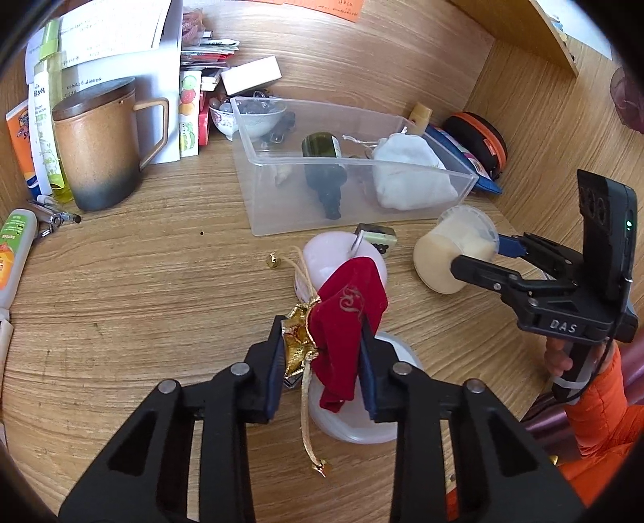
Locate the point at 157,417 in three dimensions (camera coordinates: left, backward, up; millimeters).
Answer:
(47, -49, -46)

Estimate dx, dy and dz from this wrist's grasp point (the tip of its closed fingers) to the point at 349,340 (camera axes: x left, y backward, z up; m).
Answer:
(-0.011, 0.037, 0.003)

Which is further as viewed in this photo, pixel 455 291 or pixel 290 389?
pixel 455 291

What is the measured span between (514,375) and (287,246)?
0.247 metres

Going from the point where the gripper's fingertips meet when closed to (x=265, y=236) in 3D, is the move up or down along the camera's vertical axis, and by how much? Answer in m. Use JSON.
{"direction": "up", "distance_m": 0.054}

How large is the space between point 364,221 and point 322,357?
166mm

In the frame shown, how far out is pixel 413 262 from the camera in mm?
205

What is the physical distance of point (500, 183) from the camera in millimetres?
389

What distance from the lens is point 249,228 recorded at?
202mm

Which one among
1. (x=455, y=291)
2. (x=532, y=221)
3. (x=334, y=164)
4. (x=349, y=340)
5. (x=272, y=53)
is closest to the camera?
(x=349, y=340)

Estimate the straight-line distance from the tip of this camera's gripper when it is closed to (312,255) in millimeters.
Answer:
44

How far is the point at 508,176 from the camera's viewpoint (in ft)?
1.204

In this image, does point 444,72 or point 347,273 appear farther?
point 444,72

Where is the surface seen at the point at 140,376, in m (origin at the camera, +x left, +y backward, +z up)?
(0.107, -0.104, -0.068)

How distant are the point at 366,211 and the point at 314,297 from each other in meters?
0.138

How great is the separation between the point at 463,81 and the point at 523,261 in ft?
1.291

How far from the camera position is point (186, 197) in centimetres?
20.7

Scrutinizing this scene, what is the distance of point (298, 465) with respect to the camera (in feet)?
0.325

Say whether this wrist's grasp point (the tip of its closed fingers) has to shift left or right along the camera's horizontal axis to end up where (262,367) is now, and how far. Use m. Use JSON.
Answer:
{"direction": "left", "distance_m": 0.021}

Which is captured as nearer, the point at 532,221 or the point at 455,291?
the point at 455,291

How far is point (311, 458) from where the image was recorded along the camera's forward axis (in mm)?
97

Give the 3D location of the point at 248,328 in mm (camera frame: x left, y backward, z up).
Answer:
(47, -147, -43)

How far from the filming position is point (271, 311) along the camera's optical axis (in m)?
0.159

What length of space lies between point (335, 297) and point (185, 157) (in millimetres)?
265

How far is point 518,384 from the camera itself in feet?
0.517

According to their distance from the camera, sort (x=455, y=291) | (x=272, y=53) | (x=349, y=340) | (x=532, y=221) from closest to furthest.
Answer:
1. (x=349, y=340)
2. (x=455, y=291)
3. (x=272, y=53)
4. (x=532, y=221)
